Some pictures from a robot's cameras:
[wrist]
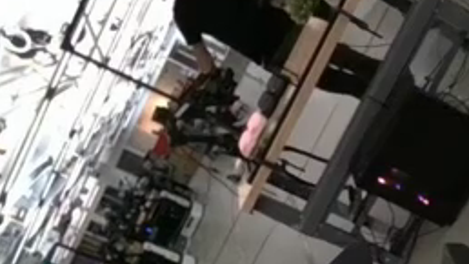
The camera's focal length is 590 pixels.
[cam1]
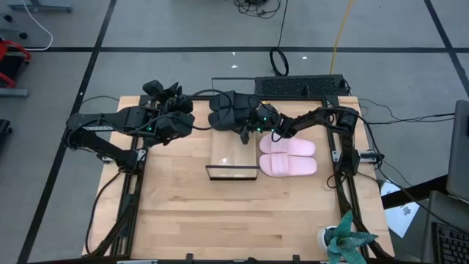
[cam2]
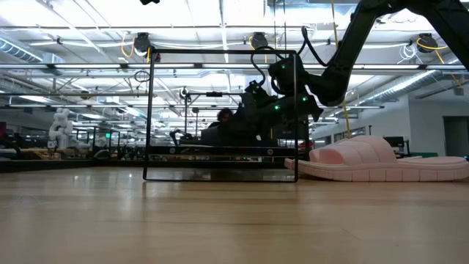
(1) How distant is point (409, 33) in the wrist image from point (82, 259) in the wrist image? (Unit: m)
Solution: Approximately 3.07m.
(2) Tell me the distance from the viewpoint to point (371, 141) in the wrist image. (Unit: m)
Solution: Approximately 2.55m.
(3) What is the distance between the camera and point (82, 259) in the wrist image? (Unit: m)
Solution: Approximately 4.57m.
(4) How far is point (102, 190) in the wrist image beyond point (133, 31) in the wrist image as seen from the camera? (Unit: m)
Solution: Approximately 0.82m.
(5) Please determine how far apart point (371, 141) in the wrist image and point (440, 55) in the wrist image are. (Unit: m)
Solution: Approximately 0.74m.
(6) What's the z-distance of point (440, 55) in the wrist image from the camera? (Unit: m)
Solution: Approximately 2.94m.
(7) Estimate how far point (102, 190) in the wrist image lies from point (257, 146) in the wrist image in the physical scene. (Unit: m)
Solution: Approximately 2.10m.
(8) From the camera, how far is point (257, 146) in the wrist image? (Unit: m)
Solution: Approximately 2.72m.
